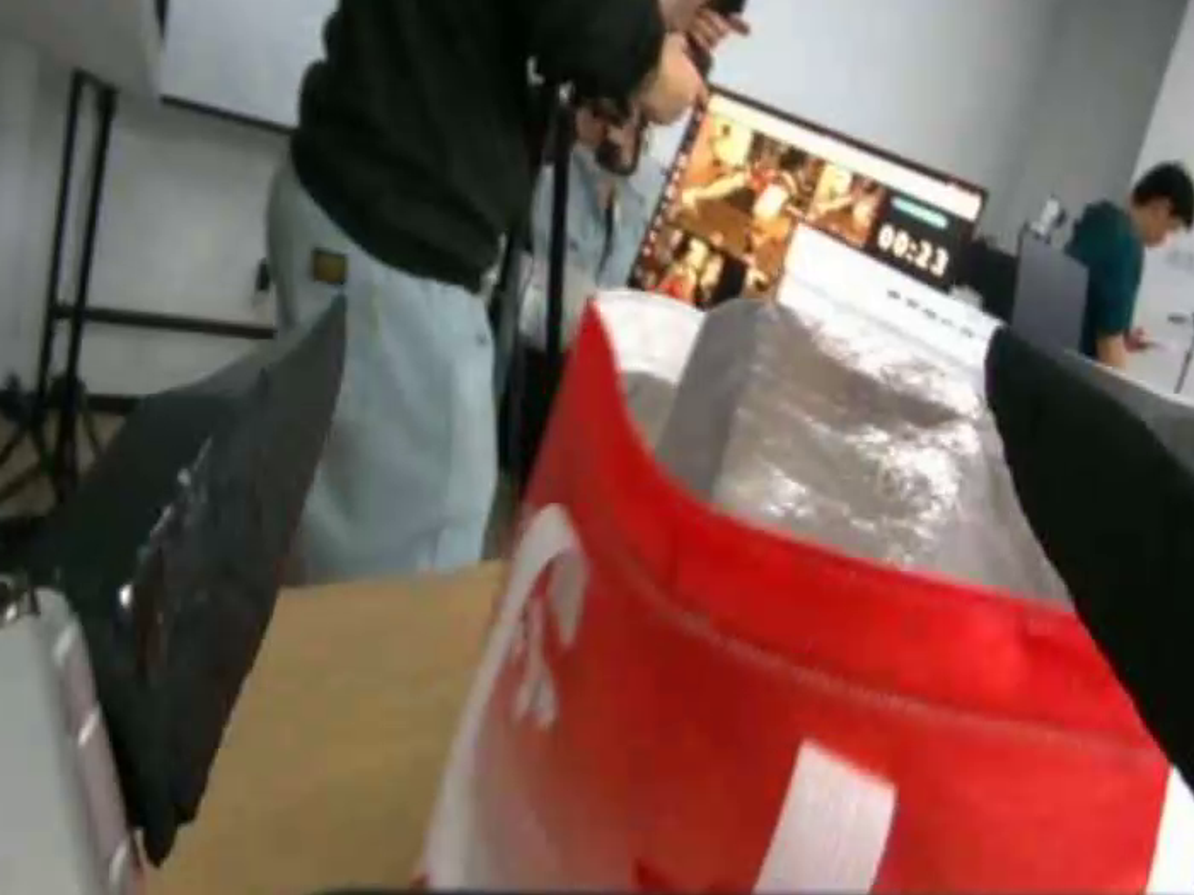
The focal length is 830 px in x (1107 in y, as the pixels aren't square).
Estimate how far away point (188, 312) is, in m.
2.552
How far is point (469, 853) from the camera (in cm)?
27.9
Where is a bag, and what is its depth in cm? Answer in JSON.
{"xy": [717, 704], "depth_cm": 21.8}
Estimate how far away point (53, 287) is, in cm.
223.7
